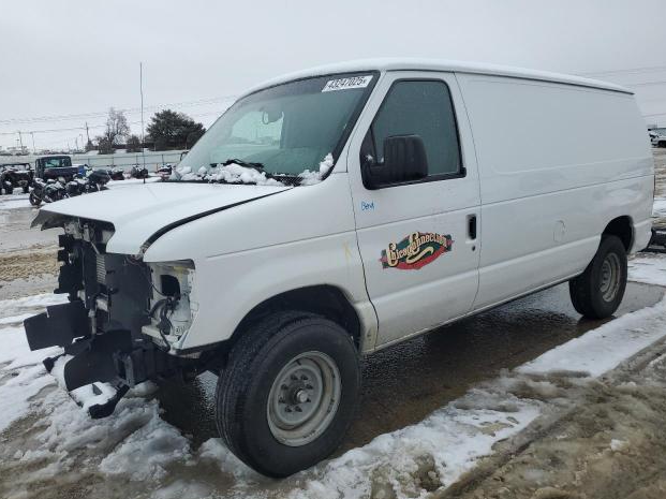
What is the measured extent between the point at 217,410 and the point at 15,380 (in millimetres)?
2642

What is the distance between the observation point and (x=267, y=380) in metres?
2.79

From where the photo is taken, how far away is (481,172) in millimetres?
3850

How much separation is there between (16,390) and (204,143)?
244 centimetres

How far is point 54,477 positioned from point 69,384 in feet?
2.02

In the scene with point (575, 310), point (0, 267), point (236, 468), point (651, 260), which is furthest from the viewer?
point (0, 267)

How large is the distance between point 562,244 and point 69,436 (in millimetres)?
4058

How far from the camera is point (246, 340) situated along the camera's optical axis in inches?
112

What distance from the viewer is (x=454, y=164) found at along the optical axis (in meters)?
3.73

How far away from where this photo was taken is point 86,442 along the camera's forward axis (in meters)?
3.55

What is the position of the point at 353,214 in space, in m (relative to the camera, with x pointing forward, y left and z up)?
(3.14, -0.12, 0.20)

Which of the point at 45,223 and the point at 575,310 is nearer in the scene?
the point at 45,223

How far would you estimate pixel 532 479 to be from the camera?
291 cm

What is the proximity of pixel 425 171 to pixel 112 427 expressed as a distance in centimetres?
267

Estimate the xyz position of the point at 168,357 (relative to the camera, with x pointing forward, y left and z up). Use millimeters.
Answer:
(2987, 890, -587)

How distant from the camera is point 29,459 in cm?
338

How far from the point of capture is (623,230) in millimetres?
5636

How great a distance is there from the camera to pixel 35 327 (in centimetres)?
353

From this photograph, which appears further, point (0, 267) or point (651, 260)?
point (0, 267)

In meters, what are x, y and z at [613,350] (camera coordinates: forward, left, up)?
(4.65, -2.39, -0.86)

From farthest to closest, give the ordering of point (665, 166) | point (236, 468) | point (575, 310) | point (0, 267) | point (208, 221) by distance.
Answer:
point (665, 166) > point (0, 267) > point (575, 310) > point (236, 468) > point (208, 221)

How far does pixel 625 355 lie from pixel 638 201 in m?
1.88

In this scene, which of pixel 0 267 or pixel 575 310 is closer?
pixel 575 310
